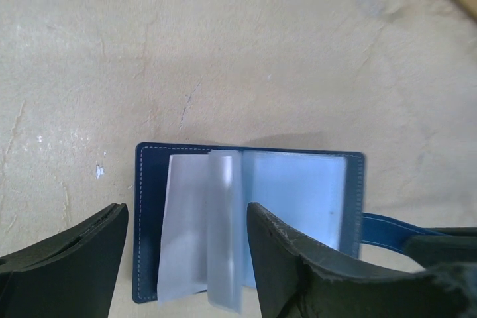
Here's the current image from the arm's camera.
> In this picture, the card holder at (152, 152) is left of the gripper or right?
Confirmed: left.
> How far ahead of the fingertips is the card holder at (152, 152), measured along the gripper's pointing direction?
Roughly 1.7 in ahead of the tips.
